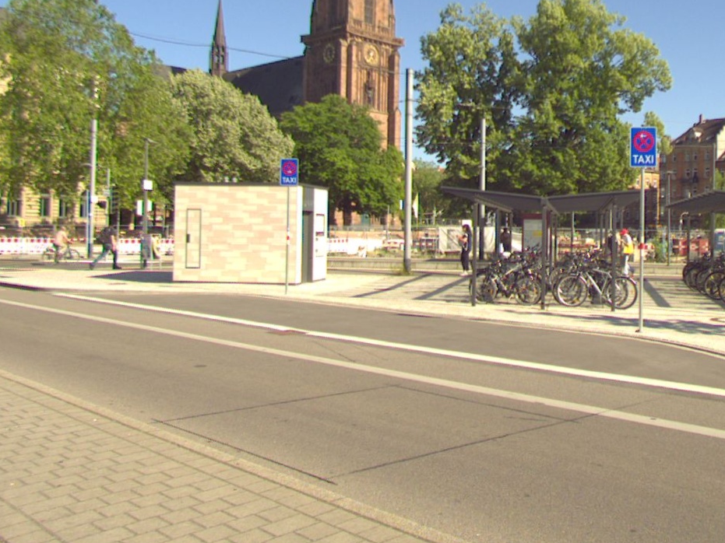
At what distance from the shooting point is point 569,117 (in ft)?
185

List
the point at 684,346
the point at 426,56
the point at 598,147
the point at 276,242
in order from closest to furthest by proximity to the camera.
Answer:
the point at 684,346
the point at 276,242
the point at 598,147
the point at 426,56

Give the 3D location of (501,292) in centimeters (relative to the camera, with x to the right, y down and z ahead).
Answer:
(311, 48, 1725)

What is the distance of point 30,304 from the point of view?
60.3ft

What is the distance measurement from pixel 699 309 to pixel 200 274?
45.6ft

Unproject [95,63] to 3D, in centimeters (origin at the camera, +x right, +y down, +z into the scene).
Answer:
(-2090, -1619, 6511)

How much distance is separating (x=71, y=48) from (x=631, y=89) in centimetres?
4680

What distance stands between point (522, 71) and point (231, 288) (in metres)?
49.8

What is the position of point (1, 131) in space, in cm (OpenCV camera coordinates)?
(-2765, -1081, 6557)

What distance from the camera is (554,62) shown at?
59.1m

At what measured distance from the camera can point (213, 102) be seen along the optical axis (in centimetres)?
7461

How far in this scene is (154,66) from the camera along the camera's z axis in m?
69.4

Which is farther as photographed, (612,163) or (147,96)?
(147,96)

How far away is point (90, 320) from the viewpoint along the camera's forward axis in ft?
48.6

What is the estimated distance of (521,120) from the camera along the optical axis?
6176cm

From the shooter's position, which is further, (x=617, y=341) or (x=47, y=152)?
(x=47, y=152)

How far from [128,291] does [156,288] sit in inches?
57.1

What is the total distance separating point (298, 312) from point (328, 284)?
30.0 ft

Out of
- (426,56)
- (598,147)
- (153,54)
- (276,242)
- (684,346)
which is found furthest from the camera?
(153,54)

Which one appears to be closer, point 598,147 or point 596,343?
point 596,343

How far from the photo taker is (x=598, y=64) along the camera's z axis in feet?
192

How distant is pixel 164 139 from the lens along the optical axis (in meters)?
70.8

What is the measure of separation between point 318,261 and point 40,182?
4572cm
